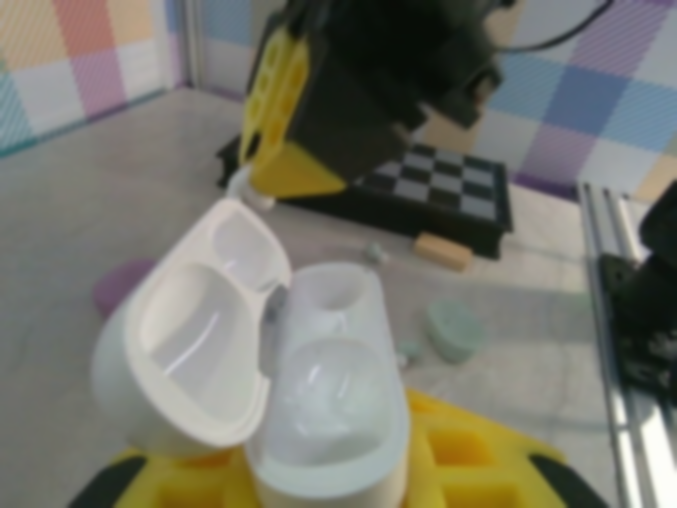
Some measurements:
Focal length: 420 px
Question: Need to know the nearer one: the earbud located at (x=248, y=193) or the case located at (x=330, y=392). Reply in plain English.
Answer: That's the case.

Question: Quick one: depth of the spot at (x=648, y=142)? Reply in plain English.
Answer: 24.2 inches from the camera.

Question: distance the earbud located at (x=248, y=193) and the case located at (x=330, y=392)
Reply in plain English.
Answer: About 5.5 inches, straight-line.

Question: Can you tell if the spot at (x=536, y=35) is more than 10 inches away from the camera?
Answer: Yes.

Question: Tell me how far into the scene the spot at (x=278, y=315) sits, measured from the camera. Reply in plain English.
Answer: That's 3.1 inches.

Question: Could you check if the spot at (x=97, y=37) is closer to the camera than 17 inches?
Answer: No.

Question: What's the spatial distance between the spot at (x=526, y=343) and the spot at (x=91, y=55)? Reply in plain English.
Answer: It's about 27.7 inches.

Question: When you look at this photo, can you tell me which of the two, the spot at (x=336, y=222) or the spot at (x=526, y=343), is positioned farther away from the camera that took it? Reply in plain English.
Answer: The spot at (x=336, y=222) is the farther one.

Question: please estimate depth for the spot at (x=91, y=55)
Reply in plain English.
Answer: 24.3 inches.

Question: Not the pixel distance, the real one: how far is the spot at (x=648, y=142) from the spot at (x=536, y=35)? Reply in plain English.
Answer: 9.2 inches

